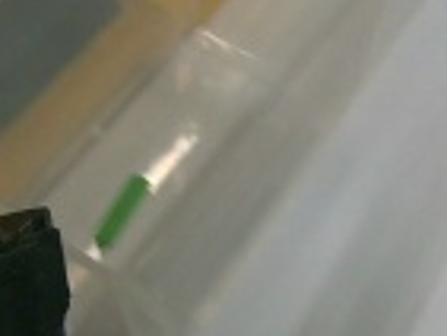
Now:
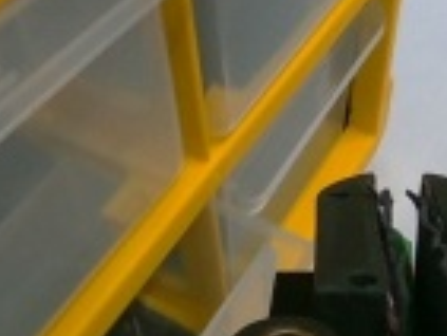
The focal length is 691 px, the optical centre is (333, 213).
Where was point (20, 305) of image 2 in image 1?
out of view
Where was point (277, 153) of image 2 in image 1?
out of view
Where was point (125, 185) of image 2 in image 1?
out of view
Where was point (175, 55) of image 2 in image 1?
out of view
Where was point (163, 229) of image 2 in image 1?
out of view
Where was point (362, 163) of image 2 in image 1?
out of view
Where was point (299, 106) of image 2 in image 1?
out of view
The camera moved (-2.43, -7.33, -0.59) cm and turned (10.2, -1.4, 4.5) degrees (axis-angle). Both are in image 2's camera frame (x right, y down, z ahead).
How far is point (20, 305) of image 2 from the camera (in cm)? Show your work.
Same point in image 1: out of view, so can't triangulate
Estimated depth ≈ 14.9 cm
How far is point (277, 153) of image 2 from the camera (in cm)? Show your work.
Same point in image 1: out of view, so can't triangulate
Estimated depth ≈ 22.7 cm
